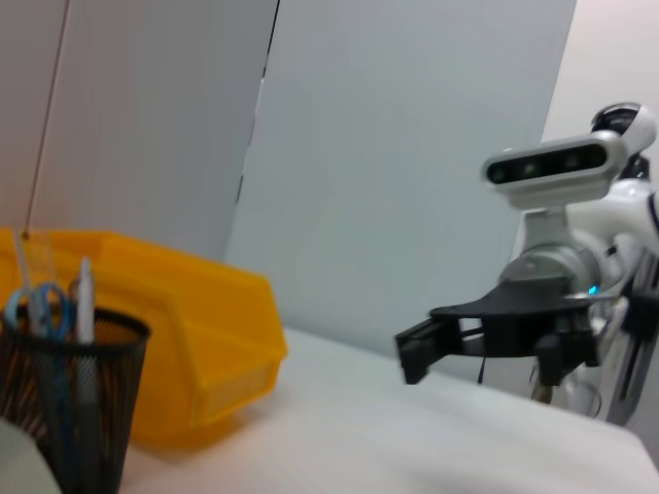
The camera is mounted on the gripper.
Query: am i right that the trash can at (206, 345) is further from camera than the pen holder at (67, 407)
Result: Yep.
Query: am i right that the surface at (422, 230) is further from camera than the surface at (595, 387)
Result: Nope.
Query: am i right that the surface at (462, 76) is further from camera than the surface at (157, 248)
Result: Yep.
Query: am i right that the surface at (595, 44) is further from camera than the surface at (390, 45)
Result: Yep.
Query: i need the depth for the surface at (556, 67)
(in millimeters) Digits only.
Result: 812
